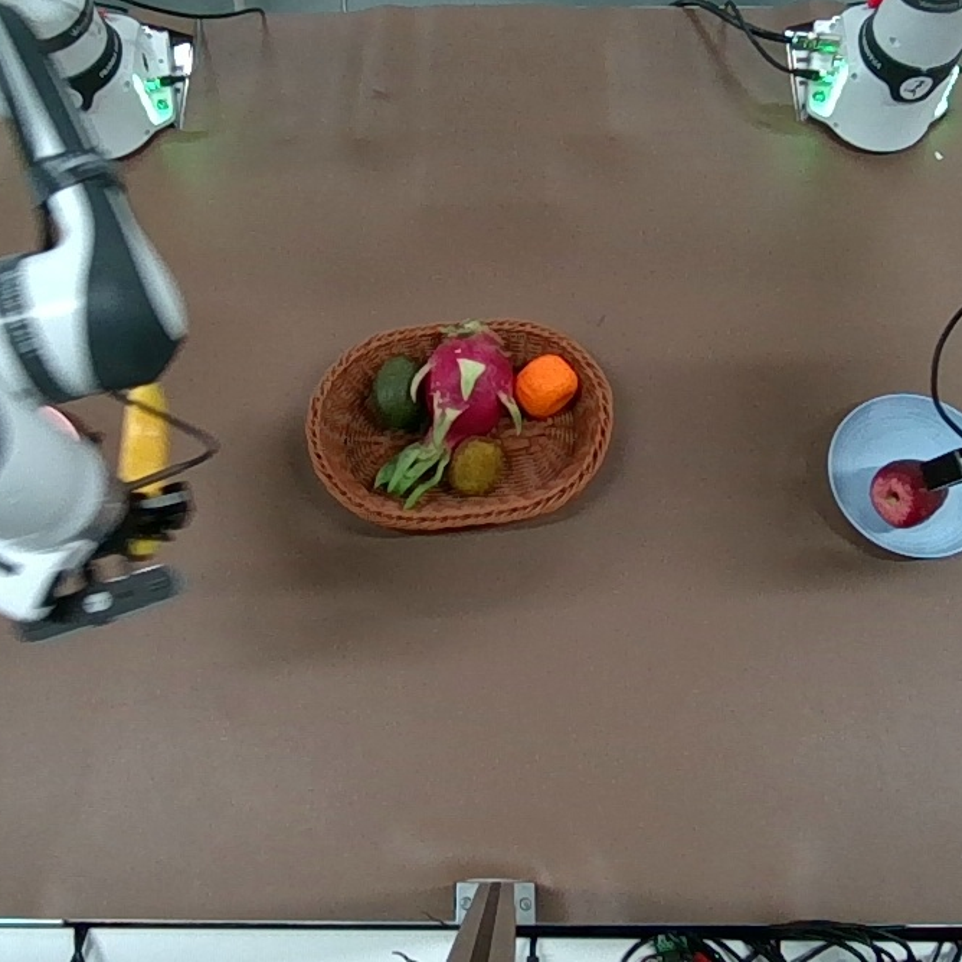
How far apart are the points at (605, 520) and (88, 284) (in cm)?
67.3
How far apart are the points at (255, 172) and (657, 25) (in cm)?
60.9
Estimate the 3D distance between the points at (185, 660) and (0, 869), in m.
0.270
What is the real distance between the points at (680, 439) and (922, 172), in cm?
50.7
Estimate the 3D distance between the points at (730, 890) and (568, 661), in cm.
27.8
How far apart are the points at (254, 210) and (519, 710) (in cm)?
72.8
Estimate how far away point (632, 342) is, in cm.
118.4
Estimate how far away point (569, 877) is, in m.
0.964
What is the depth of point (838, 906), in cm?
95.6
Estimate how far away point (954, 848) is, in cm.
97.2
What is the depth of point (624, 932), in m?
0.953
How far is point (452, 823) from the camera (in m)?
0.991
